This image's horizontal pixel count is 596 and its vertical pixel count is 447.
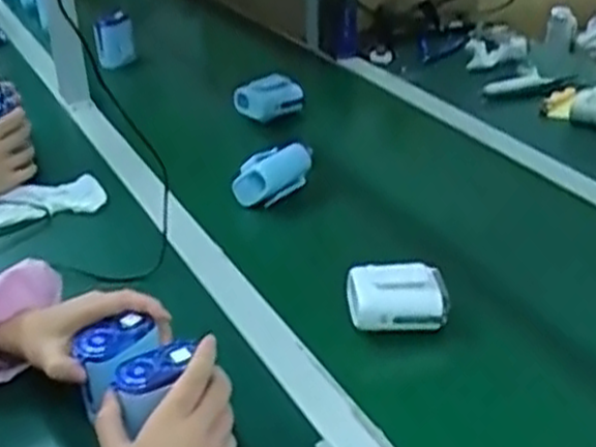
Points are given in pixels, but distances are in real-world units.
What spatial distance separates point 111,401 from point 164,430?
0.050 meters

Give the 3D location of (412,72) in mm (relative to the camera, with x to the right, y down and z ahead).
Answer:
(181, -238, 1312)

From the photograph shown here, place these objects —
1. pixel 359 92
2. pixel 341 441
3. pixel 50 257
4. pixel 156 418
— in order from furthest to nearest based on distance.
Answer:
pixel 359 92 > pixel 50 257 > pixel 341 441 > pixel 156 418

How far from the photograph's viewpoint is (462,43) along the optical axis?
141.2 cm

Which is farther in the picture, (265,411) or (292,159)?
(292,159)

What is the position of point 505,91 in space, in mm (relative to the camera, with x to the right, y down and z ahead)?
(305, -194, 1218)

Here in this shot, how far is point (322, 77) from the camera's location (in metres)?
1.395

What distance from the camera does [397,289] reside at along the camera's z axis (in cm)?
73.8

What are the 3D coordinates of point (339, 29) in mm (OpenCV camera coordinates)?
(72, -333, 1423)

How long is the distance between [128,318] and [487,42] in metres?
0.958

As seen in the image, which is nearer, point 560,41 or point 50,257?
point 50,257

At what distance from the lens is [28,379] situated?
0.725 m

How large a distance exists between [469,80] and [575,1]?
28.69 inches

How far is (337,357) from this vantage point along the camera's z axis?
76.2cm

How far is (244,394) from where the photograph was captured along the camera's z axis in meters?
0.684

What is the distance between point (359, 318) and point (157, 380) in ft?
0.689

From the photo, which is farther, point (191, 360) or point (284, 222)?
point (284, 222)

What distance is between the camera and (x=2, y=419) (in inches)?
27.05

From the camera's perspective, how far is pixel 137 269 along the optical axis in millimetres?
839

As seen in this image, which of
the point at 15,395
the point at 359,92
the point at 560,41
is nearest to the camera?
the point at 15,395

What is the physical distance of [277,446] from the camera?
629mm

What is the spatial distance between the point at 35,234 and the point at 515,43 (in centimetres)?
84.2

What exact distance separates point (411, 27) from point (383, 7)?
0.079 meters
